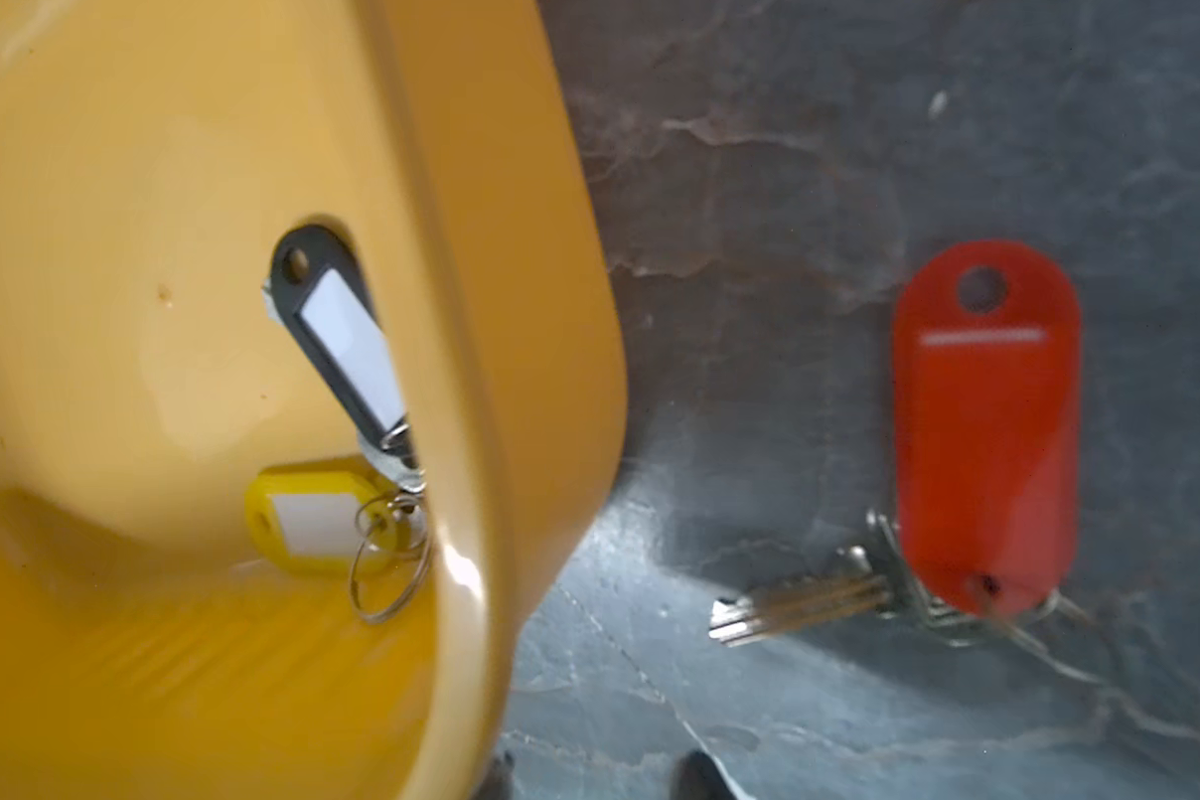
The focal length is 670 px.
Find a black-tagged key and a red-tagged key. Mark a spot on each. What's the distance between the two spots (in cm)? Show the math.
Black-tagged key: at (339, 334), depth ≈ 12.5 cm
Red-tagged key: at (987, 425), depth ≈ 9.3 cm
Gap across the image ≈ 10.3 cm
Depth gap = 12.5 - 9.3 = 3.2 cm
Total distance = sqrt(gap across the image^2 + depth gap^2) = sqrt(10.3^2 + 3.2^2) = 10.8 cm
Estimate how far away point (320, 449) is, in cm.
14.6
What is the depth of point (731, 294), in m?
0.106
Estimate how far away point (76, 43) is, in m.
0.149
